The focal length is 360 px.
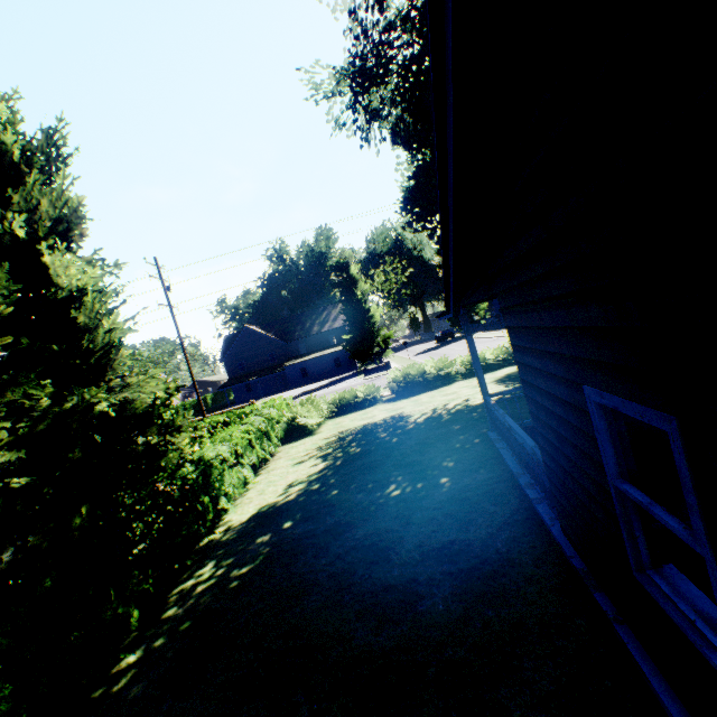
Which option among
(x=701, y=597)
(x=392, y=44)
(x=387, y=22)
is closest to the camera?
(x=701, y=597)

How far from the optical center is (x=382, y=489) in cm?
857

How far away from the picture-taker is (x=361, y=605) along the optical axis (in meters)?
4.97

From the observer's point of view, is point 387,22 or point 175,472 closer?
point 175,472

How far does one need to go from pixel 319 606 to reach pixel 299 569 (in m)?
1.17

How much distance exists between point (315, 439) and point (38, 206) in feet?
38.3

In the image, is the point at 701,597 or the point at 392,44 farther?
the point at 392,44

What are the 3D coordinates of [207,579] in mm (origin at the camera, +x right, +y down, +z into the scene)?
(-2865, 4207, 6816)

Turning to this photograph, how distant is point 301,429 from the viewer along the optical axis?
17328 mm

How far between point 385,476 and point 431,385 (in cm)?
1151

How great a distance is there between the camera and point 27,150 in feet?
28.9

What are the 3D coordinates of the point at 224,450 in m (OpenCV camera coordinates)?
(-3.88, 2.68, 10.39)

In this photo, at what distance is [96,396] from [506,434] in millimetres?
8281

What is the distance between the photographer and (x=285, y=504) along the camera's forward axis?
30.8ft

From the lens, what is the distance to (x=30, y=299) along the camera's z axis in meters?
9.13

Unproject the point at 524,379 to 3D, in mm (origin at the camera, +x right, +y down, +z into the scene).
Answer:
(2132, 266, 4594)

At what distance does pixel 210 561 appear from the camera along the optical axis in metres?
7.50

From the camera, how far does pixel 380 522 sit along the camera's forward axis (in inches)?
277

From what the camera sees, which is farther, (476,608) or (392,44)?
(392,44)

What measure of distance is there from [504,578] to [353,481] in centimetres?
534

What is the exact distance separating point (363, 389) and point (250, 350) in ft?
133

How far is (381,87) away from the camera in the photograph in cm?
1625

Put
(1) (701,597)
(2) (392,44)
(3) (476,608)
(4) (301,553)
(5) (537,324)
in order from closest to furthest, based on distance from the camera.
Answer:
1. (1) (701,597)
2. (5) (537,324)
3. (3) (476,608)
4. (4) (301,553)
5. (2) (392,44)
